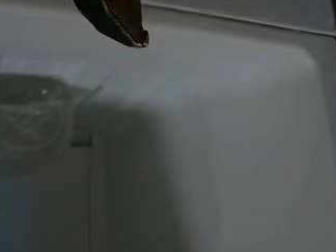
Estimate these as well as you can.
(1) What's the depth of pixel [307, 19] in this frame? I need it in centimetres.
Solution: 21.7 centimetres.
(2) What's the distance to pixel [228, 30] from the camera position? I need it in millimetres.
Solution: 195 millimetres.
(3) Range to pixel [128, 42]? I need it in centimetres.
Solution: 10.3 centimetres.
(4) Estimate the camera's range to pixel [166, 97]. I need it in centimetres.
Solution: 31.1 centimetres.
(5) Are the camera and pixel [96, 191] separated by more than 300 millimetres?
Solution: Yes.
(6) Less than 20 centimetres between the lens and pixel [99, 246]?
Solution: No.
